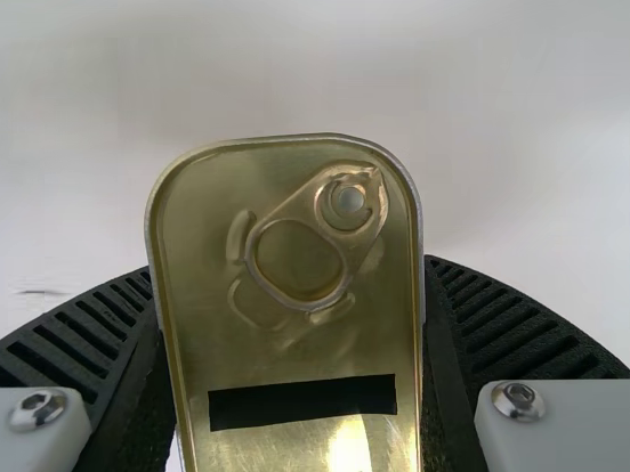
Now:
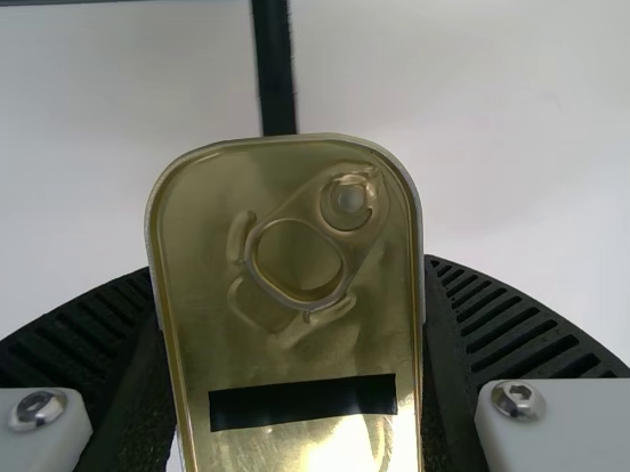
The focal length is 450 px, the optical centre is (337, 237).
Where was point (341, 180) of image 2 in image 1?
moved
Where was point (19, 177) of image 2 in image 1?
[548, 27]
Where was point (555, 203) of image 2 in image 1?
out of view
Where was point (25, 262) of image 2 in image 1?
[554, 115]
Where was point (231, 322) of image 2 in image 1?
moved
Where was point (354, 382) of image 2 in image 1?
moved
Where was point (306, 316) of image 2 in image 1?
moved
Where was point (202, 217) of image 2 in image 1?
moved
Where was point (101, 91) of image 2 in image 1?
out of view
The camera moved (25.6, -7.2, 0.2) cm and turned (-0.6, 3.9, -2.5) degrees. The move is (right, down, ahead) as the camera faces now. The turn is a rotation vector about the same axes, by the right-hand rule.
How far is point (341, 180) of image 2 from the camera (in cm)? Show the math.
Same point in image 1: it moved, so can't triangulate
Depth ≈ 8.9 cm
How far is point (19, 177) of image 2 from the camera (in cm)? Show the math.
Same point in image 1: (548, 27)
Lens distortion: small
Corrected for the turn = (548, 27) rotated by (0.6, -3.9, 2.5) degrees = (521, 36)
Disparity in x = 521 − 19 = 502 px
Pixels from centre = 521 − 337 = 184 px
Depth = (focal length × move right − pixels from centre × move ahead) / disparity = (450 × 25.6 − 184 × 0.2) / 502 = (11520 − 36.8) / 502 = 11483.2 / 502 = 22.9 cm
